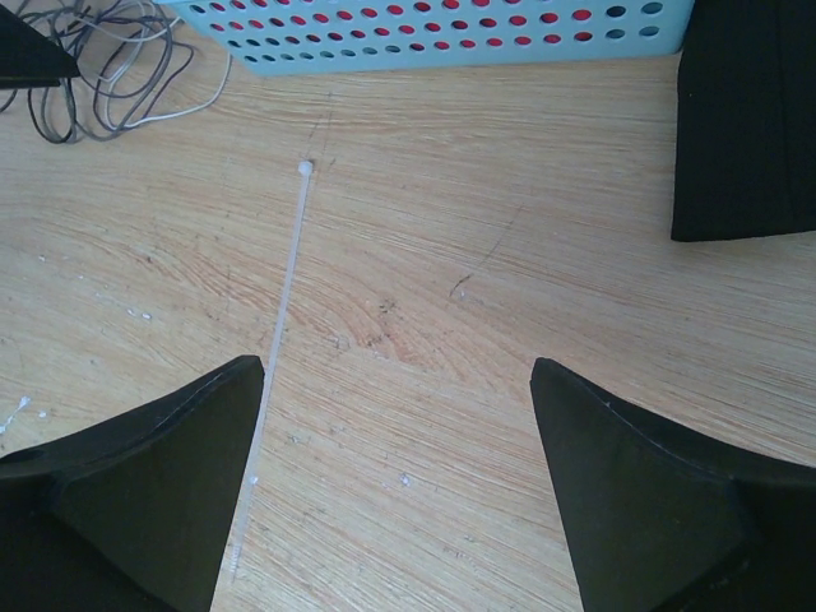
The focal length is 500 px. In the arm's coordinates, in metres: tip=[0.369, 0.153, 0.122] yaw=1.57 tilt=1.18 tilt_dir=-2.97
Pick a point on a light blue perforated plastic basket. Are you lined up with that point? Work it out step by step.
Light blue perforated plastic basket: at (278, 37)
Going straight down, the gripper lands at: (489, 400)
Error right in the image ≈ -0.102 m
Error up in the image ≈ 0.212 m
Image right, in the arm's axes = (cos(yaw), sin(yaw)) = (cos(1.57), sin(1.57)) = (0.001, 1.000)
Image up, in the arm's axes = (-sin(yaw), cos(yaw)) = (-1.000, 0.001)
Move = error right × image right + error up × image up = -0.102 × (0.001, 1.000) + 0.212 × (-1.000, 0.001) = (-0.212, -0.102) m
Target = tip + move = (0.369, 0.153) + (-0.212, -0.102) = (0.157, 0.051) m
Distance to move = √((-0.212)² + (-0.102)²) = 0.235 m
Lined up (within 0.02 m)? 0.235 ≥ 0.02, so no
